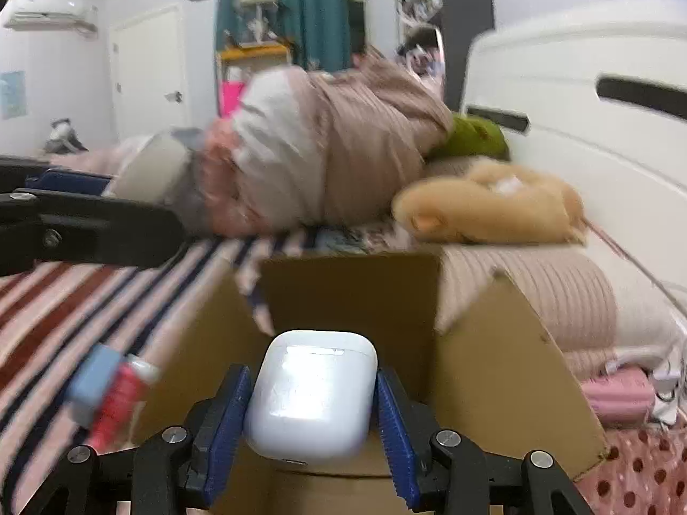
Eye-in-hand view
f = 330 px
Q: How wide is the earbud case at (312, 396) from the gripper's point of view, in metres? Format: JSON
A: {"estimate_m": 0.041}
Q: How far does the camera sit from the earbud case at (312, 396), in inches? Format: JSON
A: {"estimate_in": 4.1}
